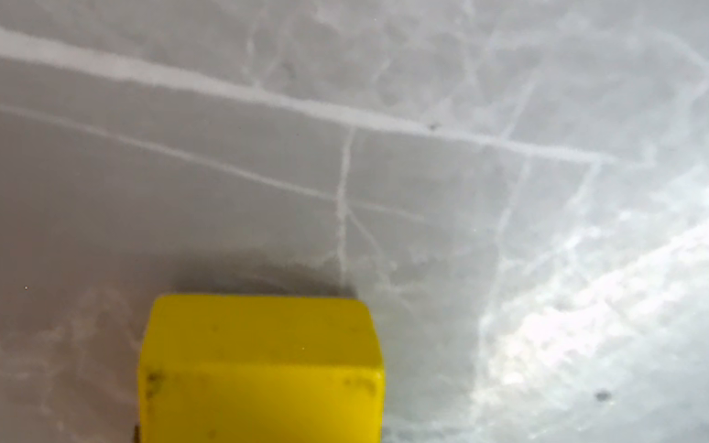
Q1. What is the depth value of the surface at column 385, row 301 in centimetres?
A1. 9.1 cm

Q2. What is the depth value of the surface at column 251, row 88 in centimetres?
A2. 7.9 cm

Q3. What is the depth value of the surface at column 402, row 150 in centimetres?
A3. 8.3 cm

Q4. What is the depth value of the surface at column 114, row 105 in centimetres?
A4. 7.9 cm

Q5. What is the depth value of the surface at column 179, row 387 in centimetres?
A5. 7.9 cm

